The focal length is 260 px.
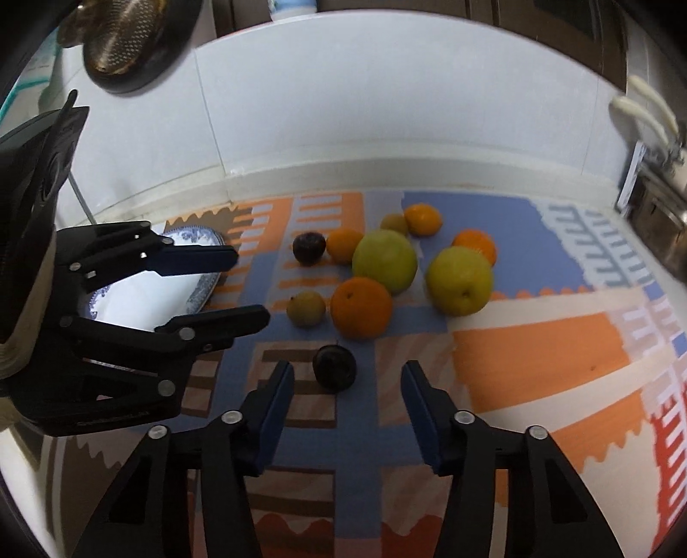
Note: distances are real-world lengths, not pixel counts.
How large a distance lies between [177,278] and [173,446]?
0.229 meters

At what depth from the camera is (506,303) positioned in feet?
0.619

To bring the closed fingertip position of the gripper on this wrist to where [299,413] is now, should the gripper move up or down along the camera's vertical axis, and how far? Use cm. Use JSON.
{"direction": "down", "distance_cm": 3.5}

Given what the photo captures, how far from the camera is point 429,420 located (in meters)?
0.078

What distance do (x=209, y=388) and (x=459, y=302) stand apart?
0.596 ft

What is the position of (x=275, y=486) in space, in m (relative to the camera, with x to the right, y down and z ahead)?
(-0.041, 0.108, 0.117)

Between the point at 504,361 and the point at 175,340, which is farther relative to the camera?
the point at 504,361

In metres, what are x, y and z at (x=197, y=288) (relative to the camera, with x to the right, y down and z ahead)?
(-0.139, -0.007, 0.218)

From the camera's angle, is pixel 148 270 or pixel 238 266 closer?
pixel 148 270

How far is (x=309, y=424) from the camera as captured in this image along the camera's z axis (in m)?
0.143

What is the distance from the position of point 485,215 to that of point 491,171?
0.097 meters

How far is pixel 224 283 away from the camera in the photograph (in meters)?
0.232

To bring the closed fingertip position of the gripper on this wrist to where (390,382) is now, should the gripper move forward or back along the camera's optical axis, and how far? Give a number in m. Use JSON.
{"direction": "forward", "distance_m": 0.028}

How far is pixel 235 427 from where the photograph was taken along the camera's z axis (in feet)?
0.229

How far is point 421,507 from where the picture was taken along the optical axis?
0.339 ft

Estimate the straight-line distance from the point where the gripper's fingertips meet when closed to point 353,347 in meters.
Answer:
0.048

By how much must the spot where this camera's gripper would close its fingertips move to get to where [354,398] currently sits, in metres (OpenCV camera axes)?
(0.003, 0.026, 0.024)

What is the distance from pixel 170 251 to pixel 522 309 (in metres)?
0.256

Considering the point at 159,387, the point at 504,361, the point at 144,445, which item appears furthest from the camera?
the point at 504,361

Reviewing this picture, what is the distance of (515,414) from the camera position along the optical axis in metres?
0.129

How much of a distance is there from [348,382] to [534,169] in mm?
397

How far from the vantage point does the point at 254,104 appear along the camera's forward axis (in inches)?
10.09

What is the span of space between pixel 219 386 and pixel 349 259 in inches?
5.66

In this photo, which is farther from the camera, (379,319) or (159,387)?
(379,319)

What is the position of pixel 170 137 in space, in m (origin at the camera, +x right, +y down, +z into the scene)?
(-0.258, -0.229, 0.270)

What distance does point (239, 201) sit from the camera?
347 mm

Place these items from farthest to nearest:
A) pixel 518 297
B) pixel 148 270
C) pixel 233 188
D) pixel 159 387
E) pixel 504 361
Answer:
pixel 233 188 > pixel 518 297 > pixel 504 361 > pixel 148 270 > pixel 159 387
